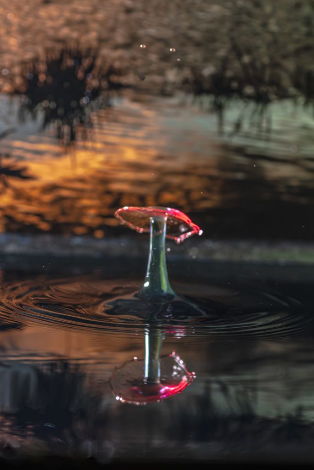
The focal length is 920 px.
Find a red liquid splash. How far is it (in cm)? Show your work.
Position in the image: (173, 221)
Edge pixels: (115, 212), (202, 231)
Size in pixels = sqrt((202 - 115)^2 + (231 - 212)^2) = 89 px
Physical size ≈ 3.1 cm
Depth = focal length * physical size / size in pixels = 920 * 3.1 / 89 = 32.0 cm
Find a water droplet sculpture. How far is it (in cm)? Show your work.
Position in the image: (156, 271)
Edge pixels: (151, 320), (160, 208)
Size in pixels = sqrt((160 - 151)^2 + (320 - 208)^2) = 112 px
Physical size ≈ 3.9 cm
Depth = focal length * physical size / size in pixels = 920 * 3.9 / 112 = 32.0 cm
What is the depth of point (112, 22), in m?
0.47
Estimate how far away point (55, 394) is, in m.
0.24
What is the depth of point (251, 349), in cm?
27.8
